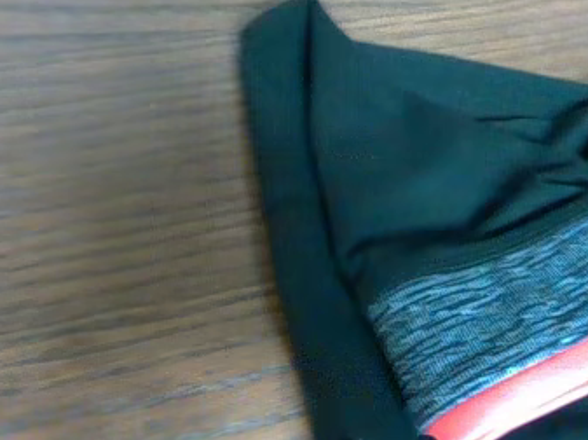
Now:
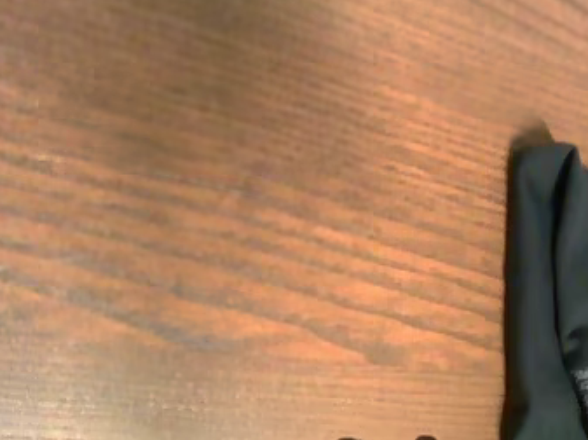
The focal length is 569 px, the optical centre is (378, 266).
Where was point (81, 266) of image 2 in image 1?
out of view
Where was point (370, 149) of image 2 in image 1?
out of view
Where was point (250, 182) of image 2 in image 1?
out of view
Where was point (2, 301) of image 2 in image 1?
out of view
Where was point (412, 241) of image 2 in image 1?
out of view
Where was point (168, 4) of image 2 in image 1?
out of view
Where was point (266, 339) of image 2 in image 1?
out of view
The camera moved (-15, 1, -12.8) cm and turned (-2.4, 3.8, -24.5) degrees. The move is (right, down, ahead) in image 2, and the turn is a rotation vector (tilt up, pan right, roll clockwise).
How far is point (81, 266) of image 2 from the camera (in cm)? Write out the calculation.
Match in image 1: out of view, so can't triangulate
Estimated depth ≈ 22.5 cm
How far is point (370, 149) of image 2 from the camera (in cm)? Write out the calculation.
Match in image 1: out of view, so can't triangulate
Estimated depth ≈ 27.7 cm
